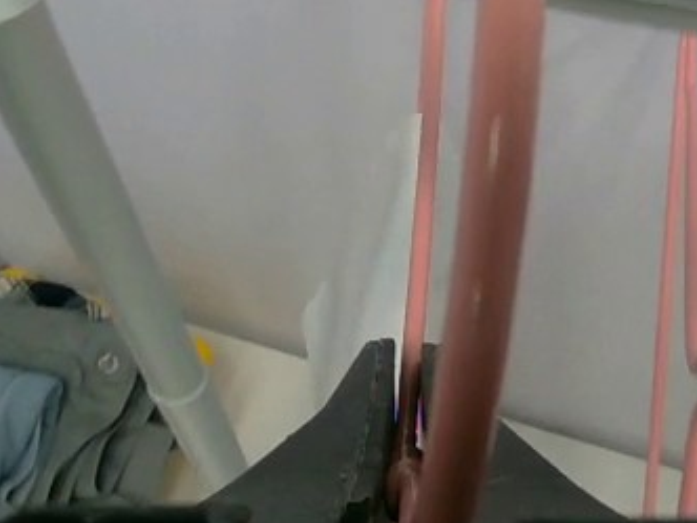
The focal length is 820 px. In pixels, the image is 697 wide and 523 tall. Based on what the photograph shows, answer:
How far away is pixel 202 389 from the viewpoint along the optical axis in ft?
0.889

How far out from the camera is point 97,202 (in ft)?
0.647

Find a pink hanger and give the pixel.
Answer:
(479, 196)

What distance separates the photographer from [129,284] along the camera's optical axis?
0.221 meters

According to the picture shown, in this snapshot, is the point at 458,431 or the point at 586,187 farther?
the point at 586,187

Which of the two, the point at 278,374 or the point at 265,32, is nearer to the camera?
the point at 265,32

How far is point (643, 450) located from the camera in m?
0.594

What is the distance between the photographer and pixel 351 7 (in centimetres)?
41.7

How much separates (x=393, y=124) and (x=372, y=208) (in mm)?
74

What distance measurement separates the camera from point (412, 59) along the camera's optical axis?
1.406 ft

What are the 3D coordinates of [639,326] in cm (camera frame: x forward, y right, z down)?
(48.8, 18.6, 4.0)

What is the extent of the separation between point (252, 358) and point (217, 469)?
1.474 ft

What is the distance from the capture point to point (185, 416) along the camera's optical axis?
0.898ft

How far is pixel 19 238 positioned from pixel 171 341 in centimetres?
63.7

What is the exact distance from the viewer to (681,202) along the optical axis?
41.0cm

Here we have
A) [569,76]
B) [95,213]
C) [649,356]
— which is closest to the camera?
[95,213]

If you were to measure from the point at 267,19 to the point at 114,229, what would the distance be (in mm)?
271

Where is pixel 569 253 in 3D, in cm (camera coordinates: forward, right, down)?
(46.6, 13.3, -0.7)
